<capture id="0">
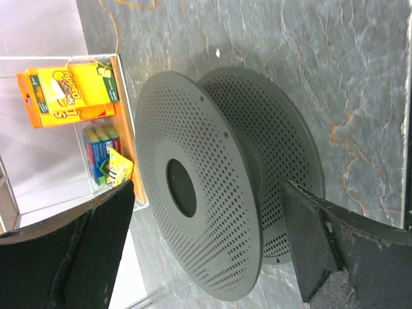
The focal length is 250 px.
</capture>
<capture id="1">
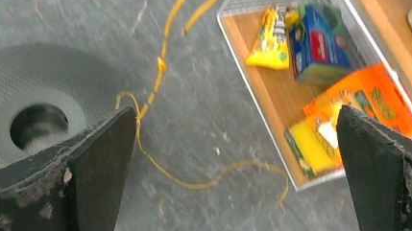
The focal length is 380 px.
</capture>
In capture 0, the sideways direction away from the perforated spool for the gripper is left.
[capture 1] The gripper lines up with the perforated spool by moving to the left.
